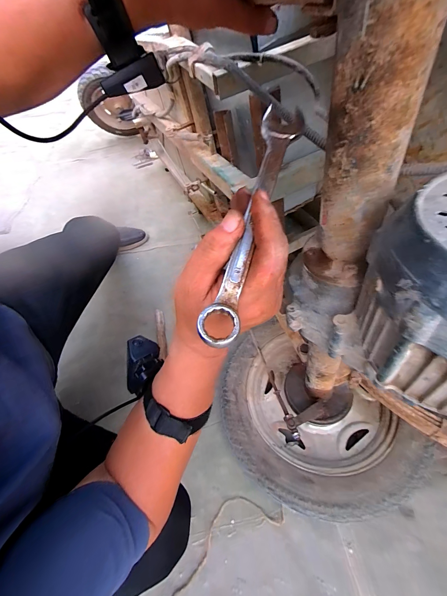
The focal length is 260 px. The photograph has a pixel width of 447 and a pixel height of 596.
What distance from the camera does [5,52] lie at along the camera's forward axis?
233 mm

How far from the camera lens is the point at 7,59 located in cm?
23.6

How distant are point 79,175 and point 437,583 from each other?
1884 mm

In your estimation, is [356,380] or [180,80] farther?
[180,80]

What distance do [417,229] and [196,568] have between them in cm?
63.9

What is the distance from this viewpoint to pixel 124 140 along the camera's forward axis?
5.290 ft

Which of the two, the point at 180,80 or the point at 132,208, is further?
the point at 132,208

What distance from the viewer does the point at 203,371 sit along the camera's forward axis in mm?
238

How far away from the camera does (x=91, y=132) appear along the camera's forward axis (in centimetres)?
170.9

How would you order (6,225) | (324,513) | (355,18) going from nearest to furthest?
(355,18) → (324,513) → (6,225)

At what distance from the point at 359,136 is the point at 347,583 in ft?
2.211

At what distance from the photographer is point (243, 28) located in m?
0.268

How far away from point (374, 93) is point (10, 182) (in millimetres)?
1730

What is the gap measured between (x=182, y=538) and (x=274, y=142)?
46.2 cm

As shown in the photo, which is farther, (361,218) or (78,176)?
(78,176)

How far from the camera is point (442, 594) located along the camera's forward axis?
45.8 cm

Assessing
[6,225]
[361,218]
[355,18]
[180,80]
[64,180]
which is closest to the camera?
[355,18]

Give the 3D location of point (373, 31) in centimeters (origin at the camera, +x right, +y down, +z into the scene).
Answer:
(7.9, -14.1, 13.8)

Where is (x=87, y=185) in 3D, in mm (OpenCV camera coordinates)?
(-691, -570, 1320)

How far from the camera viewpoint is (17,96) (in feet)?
0.870

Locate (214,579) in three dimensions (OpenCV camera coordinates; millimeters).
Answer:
(-17, 491, 455)

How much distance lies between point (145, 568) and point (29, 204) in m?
1.493

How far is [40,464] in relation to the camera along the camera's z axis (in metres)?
0.238
